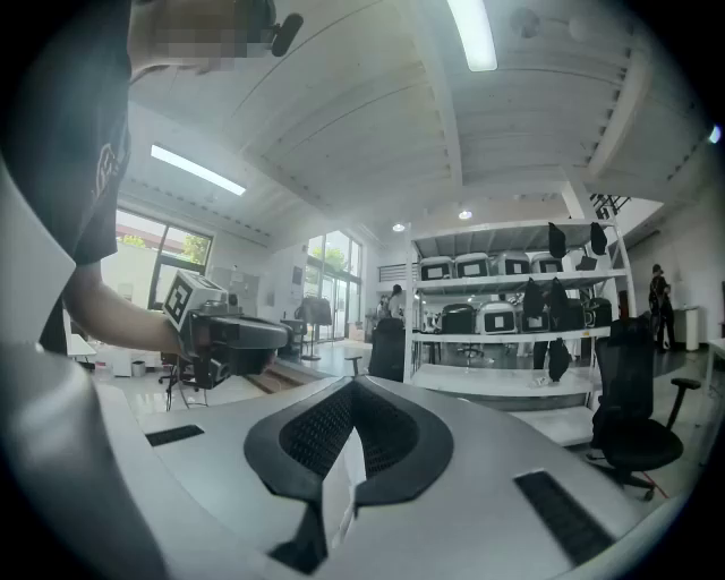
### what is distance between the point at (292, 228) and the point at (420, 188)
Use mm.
2523 millimetres

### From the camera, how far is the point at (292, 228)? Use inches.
129.0 inches

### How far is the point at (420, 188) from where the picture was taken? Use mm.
2053 millimetres

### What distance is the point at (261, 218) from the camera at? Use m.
2.849 metres

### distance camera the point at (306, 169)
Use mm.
1849 millimetres

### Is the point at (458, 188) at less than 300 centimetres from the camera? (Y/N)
Y

